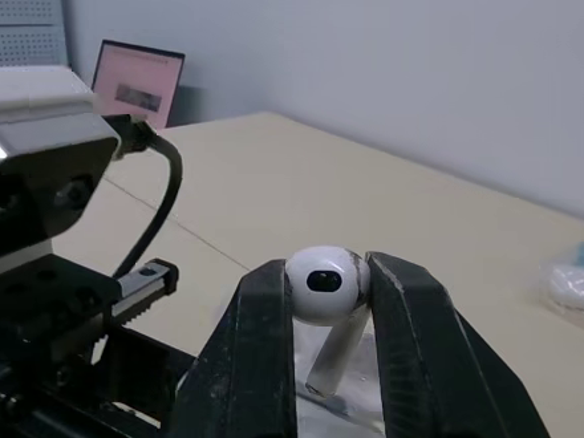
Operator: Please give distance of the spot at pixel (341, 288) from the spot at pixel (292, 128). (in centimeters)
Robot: About 73.6 cm.
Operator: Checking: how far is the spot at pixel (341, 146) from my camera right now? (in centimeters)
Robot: I'd say 75.9 cm.
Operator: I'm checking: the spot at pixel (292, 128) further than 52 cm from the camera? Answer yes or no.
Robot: yes
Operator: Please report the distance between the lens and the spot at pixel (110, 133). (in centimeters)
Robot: About 14.3 cm from the camera.
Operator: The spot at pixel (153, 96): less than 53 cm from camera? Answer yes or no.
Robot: no
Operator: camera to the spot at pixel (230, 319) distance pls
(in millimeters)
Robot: Around 74 mm.
